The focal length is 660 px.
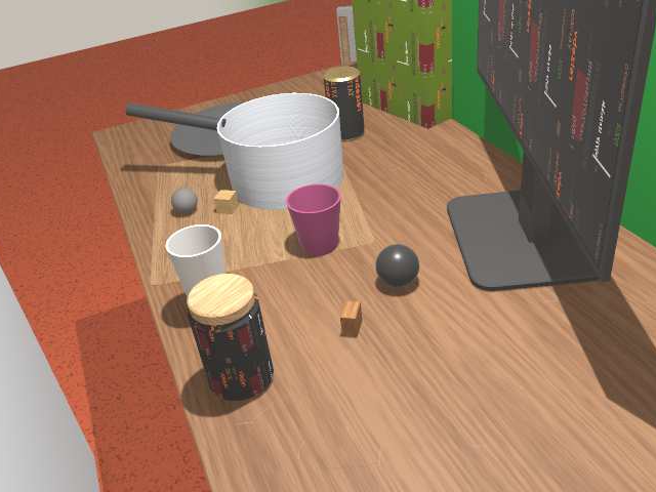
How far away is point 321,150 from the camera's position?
1.02 meters

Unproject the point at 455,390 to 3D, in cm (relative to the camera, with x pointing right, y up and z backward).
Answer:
(13.8, -15.6, -71.8)

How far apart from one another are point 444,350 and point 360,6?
0.74m

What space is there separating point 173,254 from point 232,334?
166mm

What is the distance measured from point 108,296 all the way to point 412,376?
1.97m

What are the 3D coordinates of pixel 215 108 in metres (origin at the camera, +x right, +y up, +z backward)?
(-0.238, 0.291, -1.385)

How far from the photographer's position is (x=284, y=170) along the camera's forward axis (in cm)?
101.3

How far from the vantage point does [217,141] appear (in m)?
1.28

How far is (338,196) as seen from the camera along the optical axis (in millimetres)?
919

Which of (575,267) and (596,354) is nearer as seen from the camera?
(596,354)

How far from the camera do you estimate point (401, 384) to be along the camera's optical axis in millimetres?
732

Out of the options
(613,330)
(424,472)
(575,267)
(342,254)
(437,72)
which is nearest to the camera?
(424,472)

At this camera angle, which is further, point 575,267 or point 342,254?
point 342,254

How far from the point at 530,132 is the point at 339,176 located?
0.37 m

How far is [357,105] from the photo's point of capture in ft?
3.91

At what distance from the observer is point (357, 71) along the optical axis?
3.861ft

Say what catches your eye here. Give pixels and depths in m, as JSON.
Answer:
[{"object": "ball", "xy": [183, 200], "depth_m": 1.049}, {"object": "jar", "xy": [231, 336], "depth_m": 0.675}, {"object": "cup", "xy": [200, 262], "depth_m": 0.791}]

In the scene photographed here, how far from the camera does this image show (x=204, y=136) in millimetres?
1303
